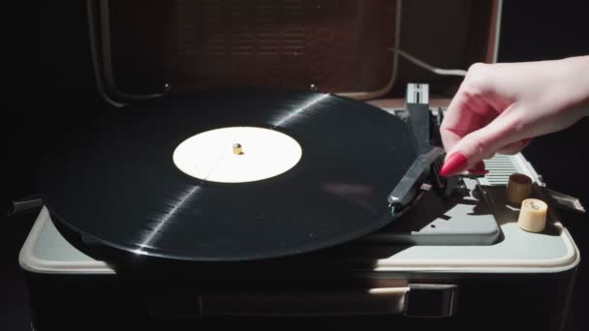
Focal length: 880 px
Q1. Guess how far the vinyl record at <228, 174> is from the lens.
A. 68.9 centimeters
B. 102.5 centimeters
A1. A

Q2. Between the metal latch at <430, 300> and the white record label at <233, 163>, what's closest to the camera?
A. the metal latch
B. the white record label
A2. A

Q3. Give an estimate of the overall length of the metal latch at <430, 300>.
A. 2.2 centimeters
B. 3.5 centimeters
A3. B

